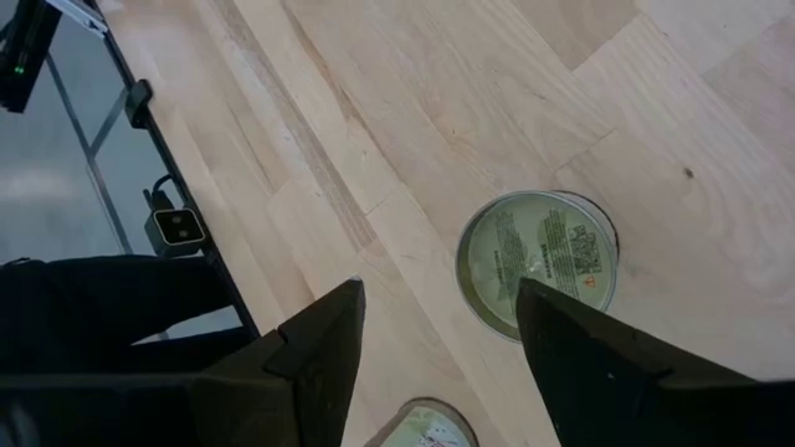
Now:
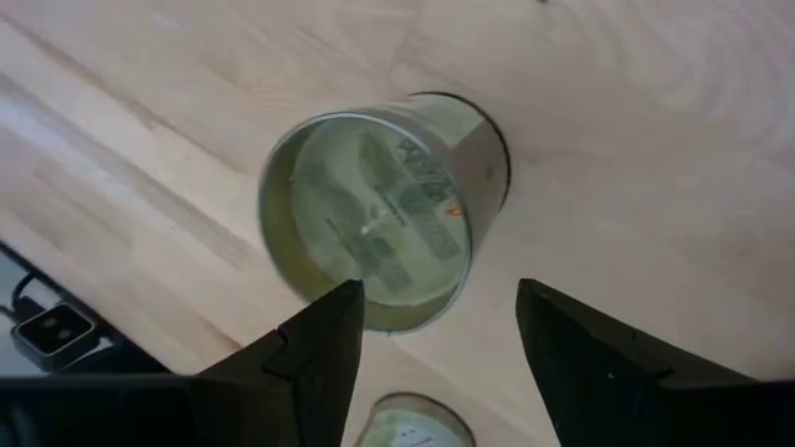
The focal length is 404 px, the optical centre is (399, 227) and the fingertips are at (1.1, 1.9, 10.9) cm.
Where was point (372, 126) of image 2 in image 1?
[565, 209]
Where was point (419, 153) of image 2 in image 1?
[585, 238]
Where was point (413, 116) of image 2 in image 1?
[593, 215]
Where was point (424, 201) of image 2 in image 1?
[571, 268]
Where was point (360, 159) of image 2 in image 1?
[542, 224]
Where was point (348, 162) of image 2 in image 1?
[530, 221]
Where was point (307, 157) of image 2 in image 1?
[503, 205]
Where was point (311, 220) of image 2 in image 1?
[482, 246]
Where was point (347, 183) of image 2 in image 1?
[521, 233]
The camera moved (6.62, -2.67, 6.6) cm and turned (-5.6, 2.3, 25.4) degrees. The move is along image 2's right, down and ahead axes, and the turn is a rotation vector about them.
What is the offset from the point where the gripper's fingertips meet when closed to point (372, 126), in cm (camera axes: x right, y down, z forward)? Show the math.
Match in image 1: (565, 209)
Lens distortion: small
With the camera's turn undone = (565, 209) rotated by (5.6, -2.3, -25.4) degrees = (517, 104)
Shift in x = 517 - 372 = 145 px
Pixels from centre = 517 - 399 = 118 px
Depth = (focal length · move right - pixels from centre · move ahead) / shift = (404 · 6.62 - 118 · 6.6) / 145 = (2674.48 - 778.8) / 145 = 1895.68 / 145 = 13.1 cm
Right of the camera = (x - centre x) · depth / focal length = (372 - 399) · 13.1 / 404 = -0.9 cm
Down from the camera = (y - centre y) · depth / focal length = (126 - 227) · 13.1 / 404 = -3.3 cm
From the fingertips = (right, down, depth) - fingertips = (-0.9, -3.3, 13.1) - (1.1, 1.9, 10.9) = (-2.0, -5.2, 2.2) cm
If I closed now, would that point be between the fingertips? no
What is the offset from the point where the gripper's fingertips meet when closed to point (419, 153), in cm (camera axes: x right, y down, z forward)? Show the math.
Match in image 1: (585, 238)
Lens distortion: small
With the camera's turn undone = (585, 238) rotated by (5.6, -2.3, -25.4) degrees = (547, 123)
Shift in x = 547 - 419 = 128 px
Pixels from centre = 547 - 399 = 148 px
Depth = (focal length · move right - pixels from centre · move ahead) / shift = (404 · 6.62 - 148 · 6.6) / 128 = (2674.48 - 976.8) / 128 = 1697.68 / 128 = 13.3 cm
Right of the camera = (x - centre x) · depth / focal length = (419 - 399) · 13.3 / 404 = 0.7 cm
Down from the camera = (y - centre y) · depth / focal length = (153 - 227) · 13.3 / 404 = -2.4 cm
From the fingertips = (right, down, depth) - fingertips = (0.7, -2.4, 13.3) - (1.1, 1.9, 10.9) = (-0.4, -4.3, 2.4) cm
If I closed now, would that point be between the fingertips? no
